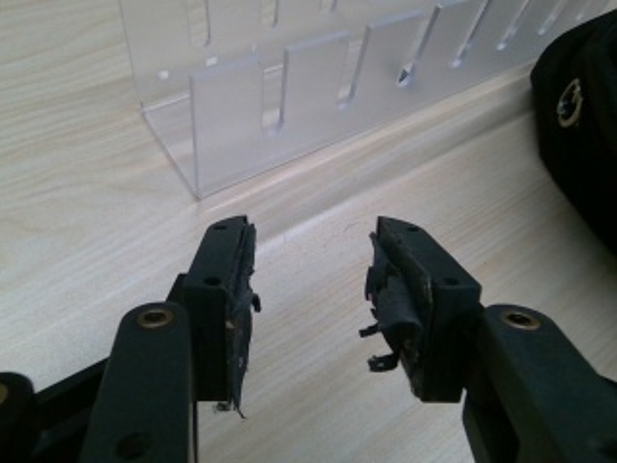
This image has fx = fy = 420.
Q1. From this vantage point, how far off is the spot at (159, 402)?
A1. It's 0.053 meters away.

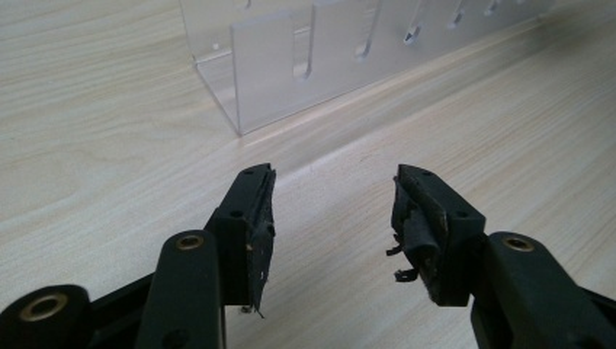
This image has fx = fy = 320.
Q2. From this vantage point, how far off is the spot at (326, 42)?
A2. It's 0.151 meters away.

